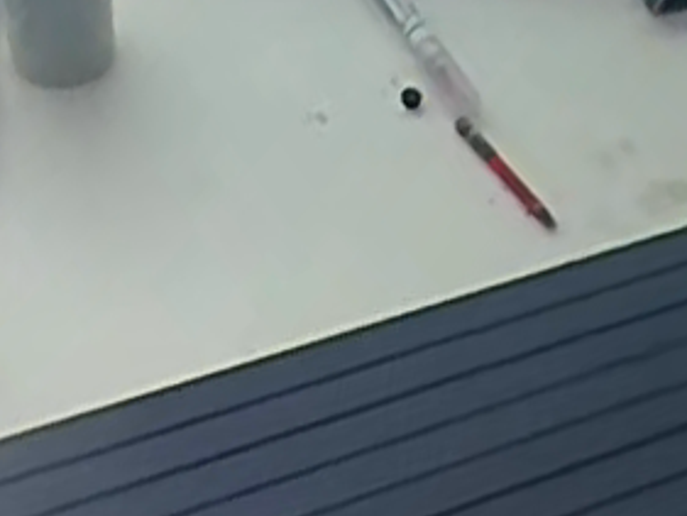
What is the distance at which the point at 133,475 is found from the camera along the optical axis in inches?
22.28

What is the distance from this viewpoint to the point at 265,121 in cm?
66.1

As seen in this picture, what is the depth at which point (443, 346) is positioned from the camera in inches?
24.52

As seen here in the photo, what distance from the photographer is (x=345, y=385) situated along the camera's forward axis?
60.7 centimetres

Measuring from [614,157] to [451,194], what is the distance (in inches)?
2.98

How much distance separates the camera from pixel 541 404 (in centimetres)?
60.6

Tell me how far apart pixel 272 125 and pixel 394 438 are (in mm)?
157

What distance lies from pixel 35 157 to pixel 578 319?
0.25 metres

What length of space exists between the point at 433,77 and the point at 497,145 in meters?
0.04

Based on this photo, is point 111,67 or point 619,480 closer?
point 619,480

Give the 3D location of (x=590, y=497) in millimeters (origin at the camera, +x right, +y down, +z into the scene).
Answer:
(97, 94, 571)

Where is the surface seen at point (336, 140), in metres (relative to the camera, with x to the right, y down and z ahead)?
(-0.003, -0.053, 0.654)

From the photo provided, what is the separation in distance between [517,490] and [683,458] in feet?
0.22

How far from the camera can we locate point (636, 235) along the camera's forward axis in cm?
64.6

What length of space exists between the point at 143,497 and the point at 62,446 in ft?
0.12

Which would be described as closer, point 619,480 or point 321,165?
point 619,480

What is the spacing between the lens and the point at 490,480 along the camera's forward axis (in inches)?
22.97

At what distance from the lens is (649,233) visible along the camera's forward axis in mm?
646

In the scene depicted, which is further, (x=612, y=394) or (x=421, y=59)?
(x=421, y=59)

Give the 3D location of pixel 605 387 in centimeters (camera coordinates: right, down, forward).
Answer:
(10.8, 5.4, 60.2)

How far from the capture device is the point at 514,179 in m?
0.64
